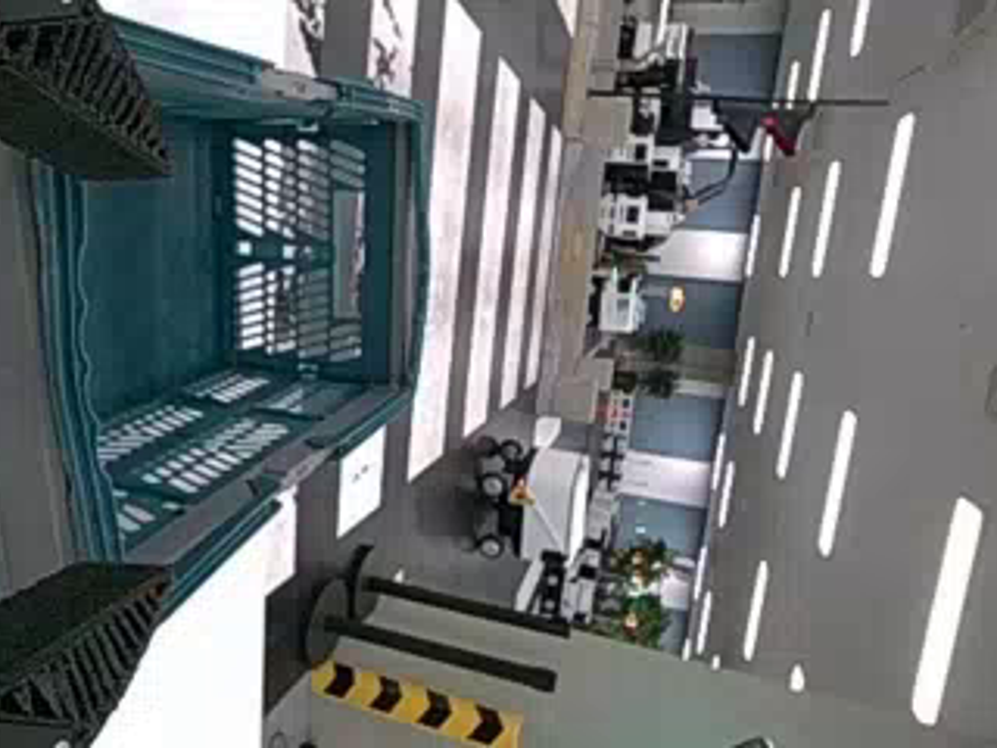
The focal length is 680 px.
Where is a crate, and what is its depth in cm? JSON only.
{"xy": [232, 278], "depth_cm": 49.8}
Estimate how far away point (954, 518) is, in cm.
353.2
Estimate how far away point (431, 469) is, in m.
3.671
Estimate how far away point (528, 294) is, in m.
5.449
